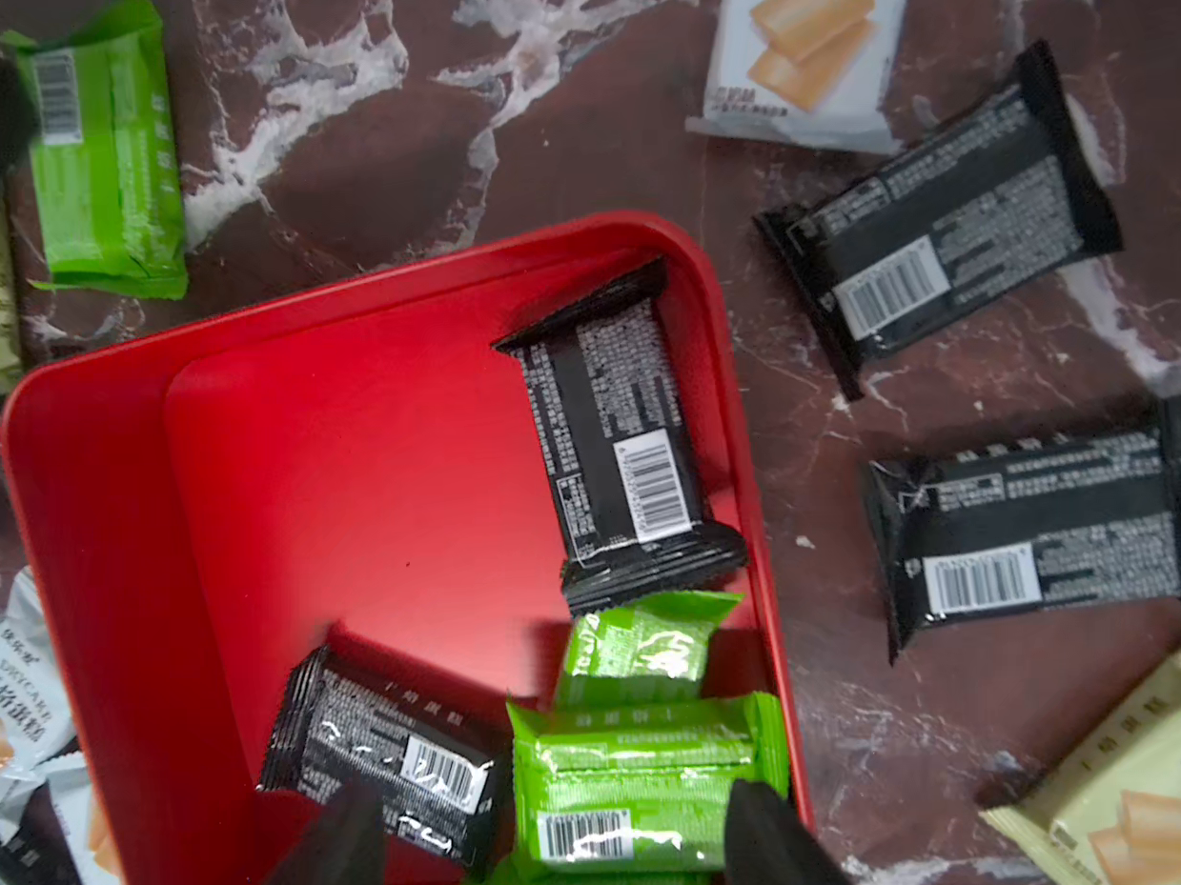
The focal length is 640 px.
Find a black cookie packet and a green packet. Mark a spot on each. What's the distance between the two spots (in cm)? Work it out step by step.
Black cookie packet: pixel (1071, 522), depth: about 17.0 cm
Green packet: pixel (105, 165), depth: about 20.0 cm
Offset in the image plane: about 29.4 cm
Depth offset = 20.0 - 17.0 = 3.0 cm
Total distance = sqrt(offset in the image plane^2 + depth offset^2) = sqrt(29.4^2 + 3.0^2) = 29.6 cm
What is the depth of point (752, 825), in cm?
8.4
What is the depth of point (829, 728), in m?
0.20
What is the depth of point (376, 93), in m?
0.20
